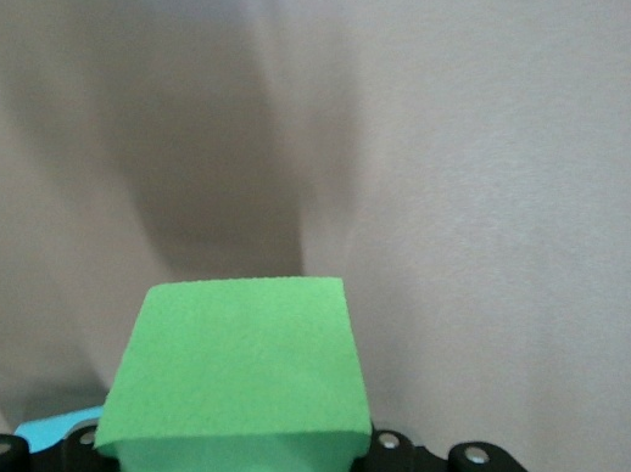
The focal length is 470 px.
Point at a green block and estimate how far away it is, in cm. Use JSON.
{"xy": [236, 417], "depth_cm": 10.4}
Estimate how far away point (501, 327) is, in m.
0.209
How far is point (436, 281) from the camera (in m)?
0.204
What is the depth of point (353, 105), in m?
0.180
